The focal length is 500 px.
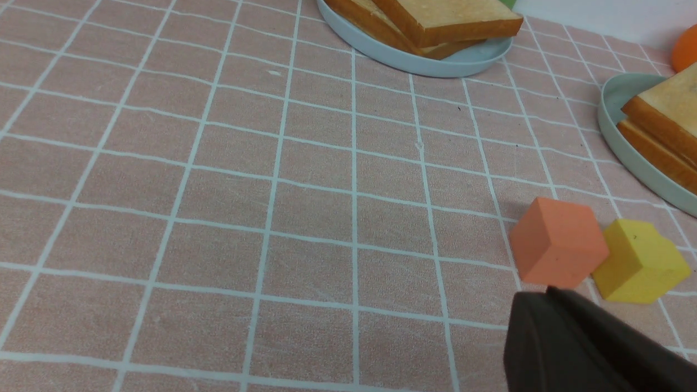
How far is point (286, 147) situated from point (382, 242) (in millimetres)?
85

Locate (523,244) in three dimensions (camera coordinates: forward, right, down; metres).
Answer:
(0.279, 0.098, 0.027)

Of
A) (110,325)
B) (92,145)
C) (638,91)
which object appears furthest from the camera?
(638,91)

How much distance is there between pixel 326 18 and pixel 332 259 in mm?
236

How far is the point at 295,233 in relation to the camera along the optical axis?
26.3cm

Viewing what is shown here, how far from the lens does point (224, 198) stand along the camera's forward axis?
0.876 ft

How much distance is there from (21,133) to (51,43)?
8.7 cm

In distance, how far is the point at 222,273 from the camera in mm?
235

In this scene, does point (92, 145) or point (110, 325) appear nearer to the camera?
point (110, 325)

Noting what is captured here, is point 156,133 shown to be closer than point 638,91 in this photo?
Yes

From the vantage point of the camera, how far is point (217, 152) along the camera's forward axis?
28.9 centimetres

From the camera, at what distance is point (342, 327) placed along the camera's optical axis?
0.757ft

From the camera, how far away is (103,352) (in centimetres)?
19.9

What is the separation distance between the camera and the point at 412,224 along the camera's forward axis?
28.8 centimetres

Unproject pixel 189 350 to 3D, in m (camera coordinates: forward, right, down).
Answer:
(0.207, -0.066, 0.064)

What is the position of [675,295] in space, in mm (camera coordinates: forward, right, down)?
(299, 196, 59)

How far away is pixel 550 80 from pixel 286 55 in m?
0.245

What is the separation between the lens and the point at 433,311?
24.9cm

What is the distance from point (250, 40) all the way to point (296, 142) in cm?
11.4

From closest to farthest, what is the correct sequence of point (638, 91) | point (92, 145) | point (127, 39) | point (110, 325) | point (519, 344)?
point (519, 344)
point (110, 325)
point (92, 145)
point (127, 39)
point (638, 91)

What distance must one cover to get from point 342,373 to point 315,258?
6.1 centimetres

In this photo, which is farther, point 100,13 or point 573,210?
point 100,13

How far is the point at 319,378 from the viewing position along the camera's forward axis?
0.212 meters
